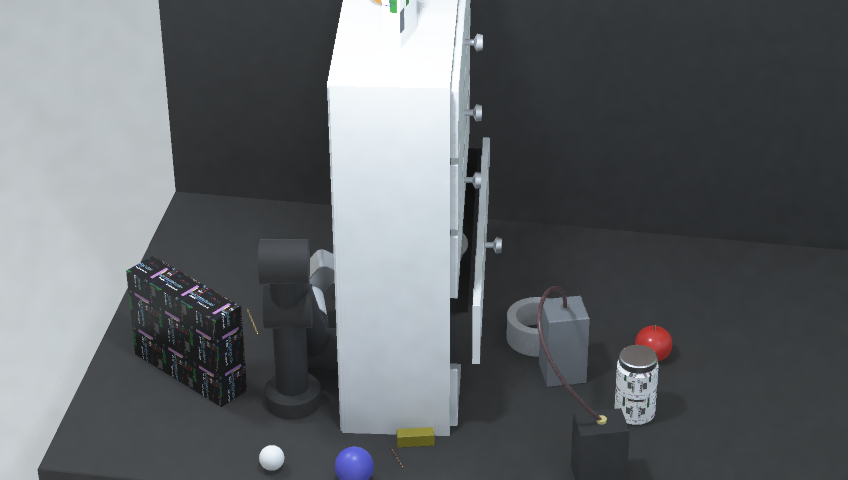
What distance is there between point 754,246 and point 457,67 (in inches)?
37.75

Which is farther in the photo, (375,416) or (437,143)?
(375,416)

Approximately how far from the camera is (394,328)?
316.8cm

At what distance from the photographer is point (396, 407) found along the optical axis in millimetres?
3256

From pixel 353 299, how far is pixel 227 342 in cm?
27.0

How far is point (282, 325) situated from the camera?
3228 mm

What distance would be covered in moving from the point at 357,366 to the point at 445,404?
157 millimetres

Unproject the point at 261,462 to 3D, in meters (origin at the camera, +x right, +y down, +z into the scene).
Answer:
(-0.256, 0.351, 3.200)

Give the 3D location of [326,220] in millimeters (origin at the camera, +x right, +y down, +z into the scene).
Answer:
(-183, -37, 3807)

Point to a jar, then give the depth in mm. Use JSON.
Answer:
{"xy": [637, 384], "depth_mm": 3249}

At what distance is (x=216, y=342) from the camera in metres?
3.273

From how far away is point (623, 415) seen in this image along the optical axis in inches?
124.03

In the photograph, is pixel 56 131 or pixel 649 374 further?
pixel 56 131

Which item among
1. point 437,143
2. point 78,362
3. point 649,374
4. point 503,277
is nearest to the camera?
point 437,143

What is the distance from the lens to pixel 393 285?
10.240 ft

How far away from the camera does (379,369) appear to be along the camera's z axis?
321.5cm

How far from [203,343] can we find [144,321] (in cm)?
15.1

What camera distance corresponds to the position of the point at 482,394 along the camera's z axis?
3372mm
